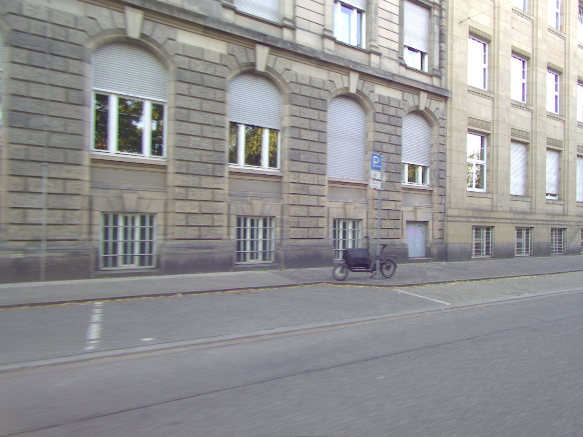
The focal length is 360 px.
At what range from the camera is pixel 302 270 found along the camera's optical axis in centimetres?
1083

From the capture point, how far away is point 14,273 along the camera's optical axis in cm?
815

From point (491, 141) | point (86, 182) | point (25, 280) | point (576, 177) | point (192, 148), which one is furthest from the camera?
point (576, 177)

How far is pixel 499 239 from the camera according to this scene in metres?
16.5

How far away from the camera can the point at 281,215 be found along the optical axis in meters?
11.5

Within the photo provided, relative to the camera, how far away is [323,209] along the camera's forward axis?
12067 millimetres

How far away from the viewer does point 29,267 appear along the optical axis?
325 inches

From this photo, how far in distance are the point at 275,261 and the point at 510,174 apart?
44.8 feet

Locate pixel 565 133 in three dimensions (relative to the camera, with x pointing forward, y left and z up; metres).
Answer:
(19.57, -15.42, 4.59)

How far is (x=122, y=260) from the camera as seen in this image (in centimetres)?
971

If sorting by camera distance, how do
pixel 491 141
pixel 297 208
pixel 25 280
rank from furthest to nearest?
1. pixel 491 141
2. pixel 297 208
3. pixel 25 280

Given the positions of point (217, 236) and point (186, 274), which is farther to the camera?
point (217, 236)

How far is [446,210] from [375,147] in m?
4.40

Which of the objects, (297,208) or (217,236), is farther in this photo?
(297,208)

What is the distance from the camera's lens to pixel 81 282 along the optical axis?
822 cm

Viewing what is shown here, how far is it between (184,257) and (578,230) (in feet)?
77.7

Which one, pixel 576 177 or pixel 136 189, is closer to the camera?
pixel 136 189

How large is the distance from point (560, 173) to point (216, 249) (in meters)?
19.9

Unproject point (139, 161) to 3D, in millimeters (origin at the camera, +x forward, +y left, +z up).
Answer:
(9598, 3977, 1423)

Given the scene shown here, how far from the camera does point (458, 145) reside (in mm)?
15249

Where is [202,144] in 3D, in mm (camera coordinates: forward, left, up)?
(10169, 2471, 2003)

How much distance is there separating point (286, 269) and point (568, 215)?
723 inches

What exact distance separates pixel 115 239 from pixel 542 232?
19.8m
